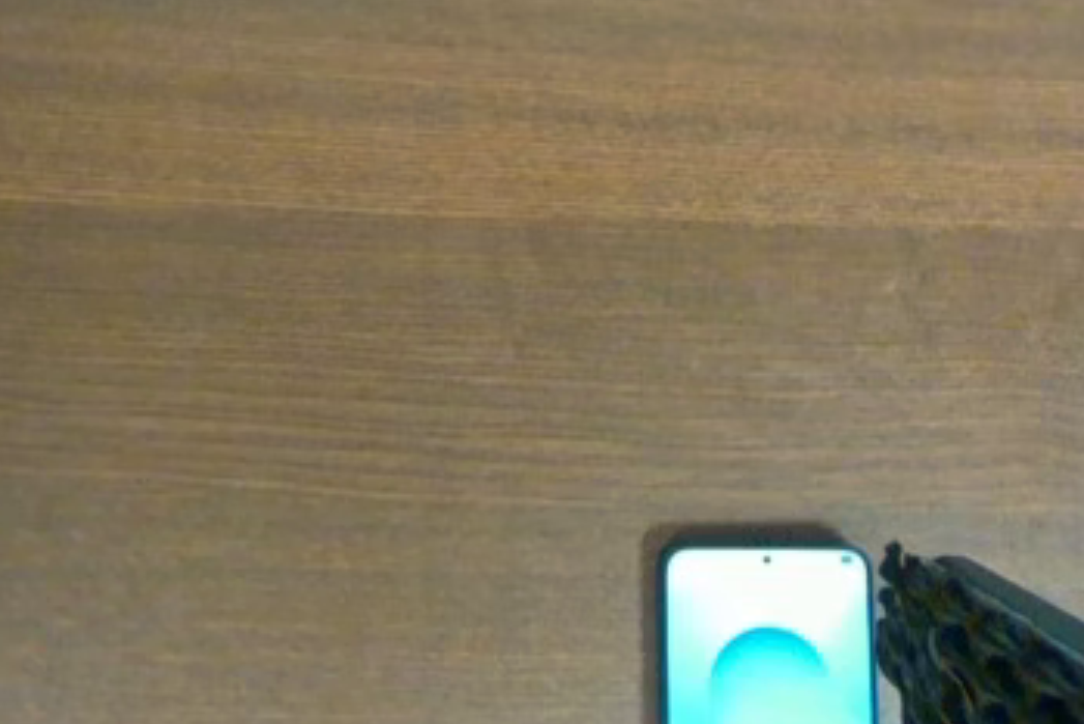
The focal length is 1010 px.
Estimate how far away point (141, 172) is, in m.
0.38
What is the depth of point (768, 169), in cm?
38.9
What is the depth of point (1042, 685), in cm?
7.8
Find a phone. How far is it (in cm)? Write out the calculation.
Location: (765, 601)
Endpoints: (660, 669), (874, 669)
Apparent size = 874 - 660 = 214 px
Physical size ≈ 7.6 cm
Depth = focal length * physical size / apparent size = 1010 * 7.6 / 214 = 35.9 cm
